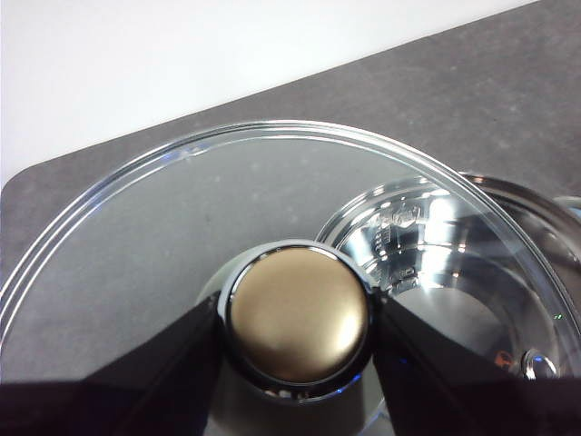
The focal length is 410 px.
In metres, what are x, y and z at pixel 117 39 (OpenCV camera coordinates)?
(-0.281, -0.281, 0.649)

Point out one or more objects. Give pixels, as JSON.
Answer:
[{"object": "glass lid", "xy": [164, 236]}]

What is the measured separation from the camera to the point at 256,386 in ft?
0.327

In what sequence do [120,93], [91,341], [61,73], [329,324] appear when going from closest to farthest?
[329,324] < [91,341] < [61,73] < [120,93]

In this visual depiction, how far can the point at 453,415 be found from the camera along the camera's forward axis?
7.5 cm

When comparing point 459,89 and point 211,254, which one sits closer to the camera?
point 211,254

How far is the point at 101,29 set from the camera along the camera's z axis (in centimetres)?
63.0

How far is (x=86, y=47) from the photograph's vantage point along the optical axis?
0.644 m

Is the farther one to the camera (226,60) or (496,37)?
(496,37)

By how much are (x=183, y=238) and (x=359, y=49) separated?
49.8 cm

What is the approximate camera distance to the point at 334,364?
10.0 centimetres

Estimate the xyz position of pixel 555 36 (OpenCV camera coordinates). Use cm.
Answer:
(47.4, -33.4, 75.8)

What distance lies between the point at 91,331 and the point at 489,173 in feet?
1.847

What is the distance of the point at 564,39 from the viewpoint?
0.746 meters

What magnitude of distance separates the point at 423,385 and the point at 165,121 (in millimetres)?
776

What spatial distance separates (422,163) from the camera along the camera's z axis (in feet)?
0.596

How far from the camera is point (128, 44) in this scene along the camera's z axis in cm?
65.9

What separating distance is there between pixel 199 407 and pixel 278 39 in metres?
0.725
